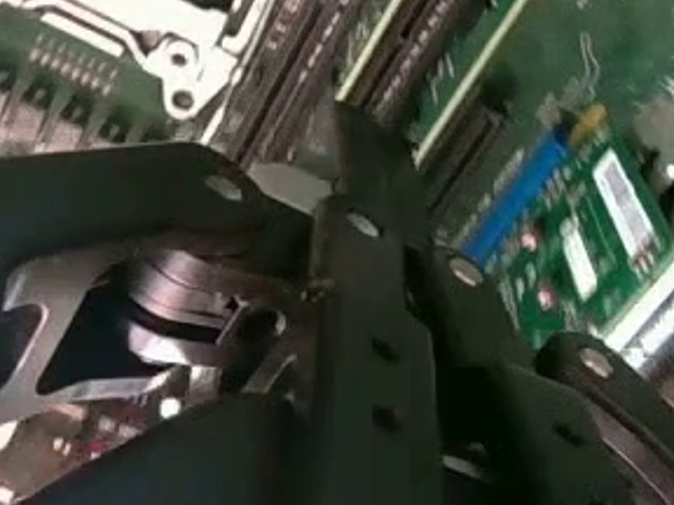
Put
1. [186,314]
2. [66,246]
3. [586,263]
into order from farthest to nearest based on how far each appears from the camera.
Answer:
[586,263] > [186,314] > [66,246]

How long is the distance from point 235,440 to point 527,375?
3.9cm

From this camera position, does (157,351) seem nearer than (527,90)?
Yes

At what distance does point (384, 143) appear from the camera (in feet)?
0.523

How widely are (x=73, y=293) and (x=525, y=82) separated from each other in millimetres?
153

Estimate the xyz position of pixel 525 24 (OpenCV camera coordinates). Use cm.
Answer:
(4.4, -5.4, 21.7)

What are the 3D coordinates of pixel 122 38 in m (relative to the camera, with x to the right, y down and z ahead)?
(-0.051, -0.051, 0.217)

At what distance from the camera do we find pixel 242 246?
118mm

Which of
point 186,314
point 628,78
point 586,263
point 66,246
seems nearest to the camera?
point 66,246

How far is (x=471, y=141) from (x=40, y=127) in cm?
10.8

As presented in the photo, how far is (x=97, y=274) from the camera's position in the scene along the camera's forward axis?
101 mm

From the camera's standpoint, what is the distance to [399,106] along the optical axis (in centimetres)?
22.7

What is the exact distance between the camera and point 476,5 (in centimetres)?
21.2

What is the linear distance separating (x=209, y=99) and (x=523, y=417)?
151mm

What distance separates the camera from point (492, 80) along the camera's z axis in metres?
0.225

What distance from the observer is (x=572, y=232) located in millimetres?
204

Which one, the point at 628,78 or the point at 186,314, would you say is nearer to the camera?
the point at 186,314

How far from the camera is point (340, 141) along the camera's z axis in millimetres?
151

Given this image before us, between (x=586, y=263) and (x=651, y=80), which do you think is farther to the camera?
(x=651, y=80)

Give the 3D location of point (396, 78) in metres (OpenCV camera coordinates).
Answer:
(0.014, -0.042, 0.223)

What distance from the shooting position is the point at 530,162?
0.235 meters
